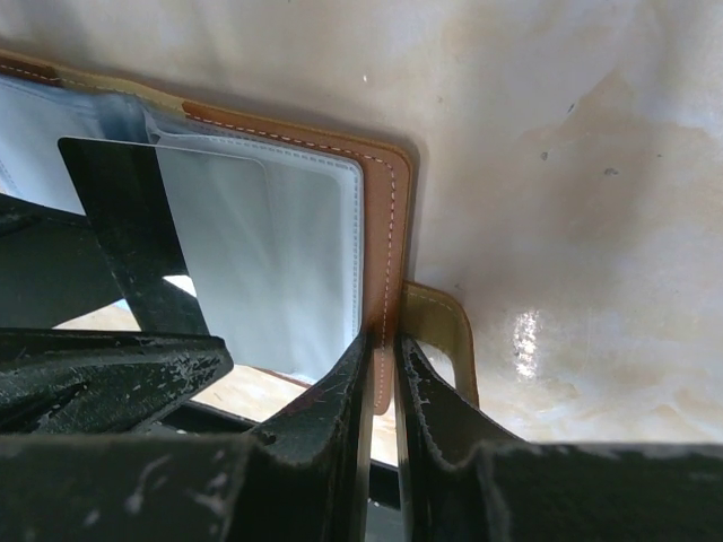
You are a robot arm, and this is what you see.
Quick one: the surface at (23, 132) nearer the lens than the surface at (262, 165)? Write 1 for yes and 0 for no. Answer: 0
Straight-line distance, the surface at (519, 425) to the surface at (240, 228)? Use metres. Roughly is fine. Leave out the unit. Answer: 0.10
Does the surface at (240, 228) sit beyond the 0.05 metres mark from the camera? Write 1 for yes and 0 for no. Answer: 1
What depth would a depth sensor at the camera report for the surface at (92, 64)? Use metres. Roughly is fine. Leave out the unit. Answer: 0.14
Quick one: depth of the surface at (519, 425)? Use metres. Roughly is fine. Leave out the unit. Answer: 0.15
I'd like the distance from the camera to the surface at (199, 279). Use metres. Roughly is fine. Leave out the unit. Answer: 0.15
What's the distance from my viewpoint to the surface at (559, 303)? Use metres. Roughly is fine. Leave out the unit. Answer: 0.11
How much distance lies between the surface at (262, 165) and the surface at (199, 279), point to point? Use metres. Roughly is fine. Leave out the unit. Answer: 0.05
